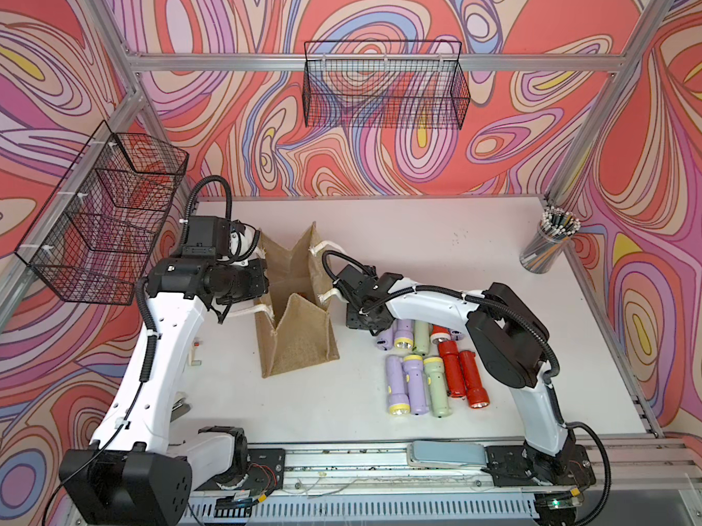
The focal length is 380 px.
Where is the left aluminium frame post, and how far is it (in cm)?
(142, 88), 94.6 cm
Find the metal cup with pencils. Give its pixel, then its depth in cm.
(556, 227), 92.0 cm
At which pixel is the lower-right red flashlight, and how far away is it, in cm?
(477, 395), 81.7 cm
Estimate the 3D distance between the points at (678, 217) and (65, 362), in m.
1.261
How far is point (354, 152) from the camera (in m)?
1.141
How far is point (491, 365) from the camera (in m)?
0.548
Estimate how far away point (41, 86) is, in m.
0.674
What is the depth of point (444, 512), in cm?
71.3
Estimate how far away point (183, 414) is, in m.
0.819
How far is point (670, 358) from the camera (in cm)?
80.0
